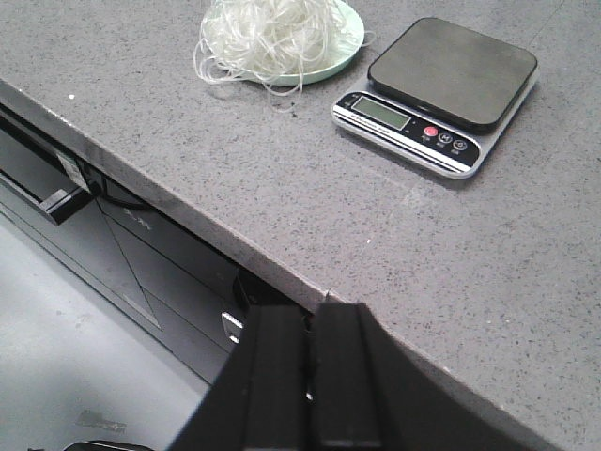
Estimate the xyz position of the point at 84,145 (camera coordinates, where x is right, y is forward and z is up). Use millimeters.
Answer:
(-212, 463, 69)

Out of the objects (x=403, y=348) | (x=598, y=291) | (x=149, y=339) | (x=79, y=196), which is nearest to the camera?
(x=403, y=348)

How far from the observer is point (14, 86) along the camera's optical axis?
490mm

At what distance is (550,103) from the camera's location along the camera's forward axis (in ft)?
1.62

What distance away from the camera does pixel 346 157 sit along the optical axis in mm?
438

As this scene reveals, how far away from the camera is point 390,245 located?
1.239 feet

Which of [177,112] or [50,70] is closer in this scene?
[177,112]

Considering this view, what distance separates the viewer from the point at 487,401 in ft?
1.01

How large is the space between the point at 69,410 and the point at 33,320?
0.919 ft

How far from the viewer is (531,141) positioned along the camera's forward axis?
457 millimetres

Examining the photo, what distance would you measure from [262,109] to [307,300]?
0.21 meters

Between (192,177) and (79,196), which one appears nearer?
(192,177)

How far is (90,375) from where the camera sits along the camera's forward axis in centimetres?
116.4

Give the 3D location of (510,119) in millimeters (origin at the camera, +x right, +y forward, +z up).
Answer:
(205, 449, 91)

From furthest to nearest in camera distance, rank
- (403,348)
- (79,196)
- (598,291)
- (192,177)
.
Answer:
(79,196)
(192,177)
(598,291)
(403,348)

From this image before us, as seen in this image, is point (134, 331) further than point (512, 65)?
Yes

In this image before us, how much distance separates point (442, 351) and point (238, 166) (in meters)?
0.23

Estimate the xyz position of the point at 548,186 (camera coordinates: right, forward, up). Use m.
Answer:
(0.227, 0.421, 0.025)

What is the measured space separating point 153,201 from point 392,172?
22.6cm

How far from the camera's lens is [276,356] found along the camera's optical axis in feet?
0.30

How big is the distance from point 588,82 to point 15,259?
4.769 ft

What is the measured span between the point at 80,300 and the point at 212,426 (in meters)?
1.36

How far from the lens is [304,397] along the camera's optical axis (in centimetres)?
8.1
